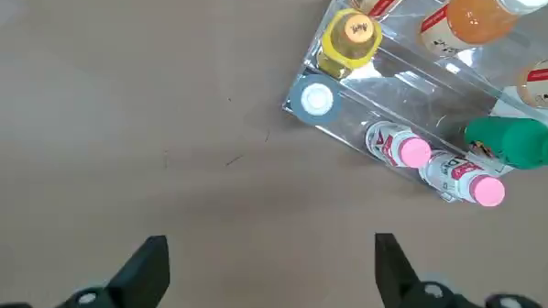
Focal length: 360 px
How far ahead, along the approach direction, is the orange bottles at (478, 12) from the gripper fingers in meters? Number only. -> 0.178
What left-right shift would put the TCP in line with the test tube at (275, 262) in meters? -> No test tube in view.
